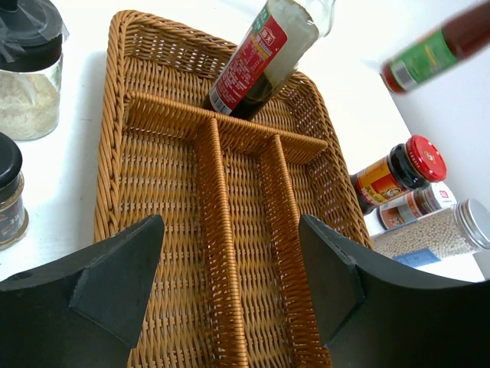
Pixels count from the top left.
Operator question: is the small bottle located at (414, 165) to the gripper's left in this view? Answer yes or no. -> no
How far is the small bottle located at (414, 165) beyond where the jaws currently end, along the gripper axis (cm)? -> ~16.7 cm
